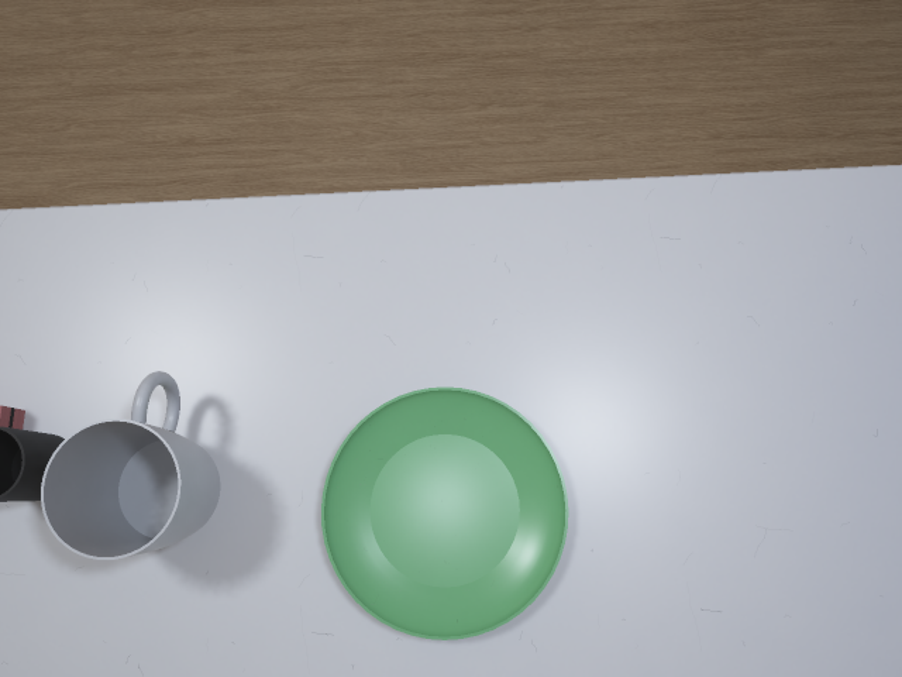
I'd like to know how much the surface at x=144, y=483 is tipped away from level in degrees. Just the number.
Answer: 0
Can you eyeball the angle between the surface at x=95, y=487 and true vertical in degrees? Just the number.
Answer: 3
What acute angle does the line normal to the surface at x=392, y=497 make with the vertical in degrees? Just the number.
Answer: 0
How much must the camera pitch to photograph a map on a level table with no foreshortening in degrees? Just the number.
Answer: 11
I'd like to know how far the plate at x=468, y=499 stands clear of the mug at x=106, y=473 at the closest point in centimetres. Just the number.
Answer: 8.0
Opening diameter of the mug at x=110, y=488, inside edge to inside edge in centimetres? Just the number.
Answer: 8.6
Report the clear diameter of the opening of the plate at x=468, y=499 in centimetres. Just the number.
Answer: 18.2
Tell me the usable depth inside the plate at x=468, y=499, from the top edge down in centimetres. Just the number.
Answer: 1.6
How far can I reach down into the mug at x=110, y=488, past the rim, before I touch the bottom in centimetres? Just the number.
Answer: 11.0
